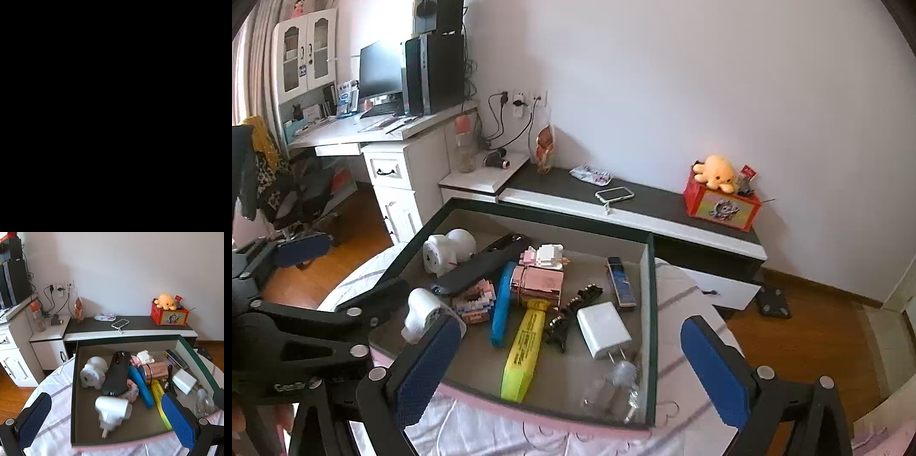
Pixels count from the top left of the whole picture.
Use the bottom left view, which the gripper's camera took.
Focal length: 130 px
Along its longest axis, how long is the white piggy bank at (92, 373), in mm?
65 mm

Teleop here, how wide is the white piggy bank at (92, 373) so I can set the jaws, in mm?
46 mm

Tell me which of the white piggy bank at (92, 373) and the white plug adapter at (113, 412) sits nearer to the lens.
The white plug adapter

